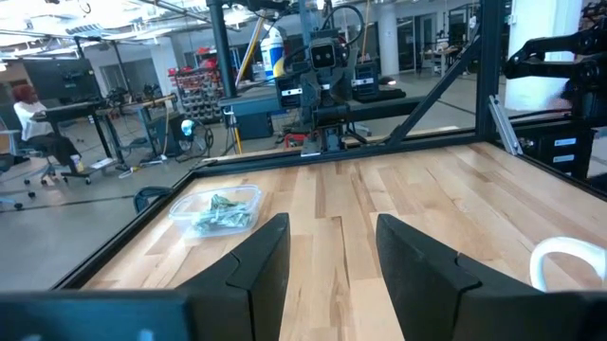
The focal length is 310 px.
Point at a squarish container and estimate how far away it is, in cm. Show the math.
Location: (218, 212)
Edge pixels: (171, 219), (258, 206)
Apparent size = sqrt((258 - 171)^2 + (219 - 206)^2) = 88 px
Actual size ≈ 13.1 cm
Depth = focal length * actual size / apparent size = 310 * 13.1 / 88 = 46.1 cm
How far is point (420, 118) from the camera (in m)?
0.681
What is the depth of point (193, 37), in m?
3.503
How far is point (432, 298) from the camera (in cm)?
6.9
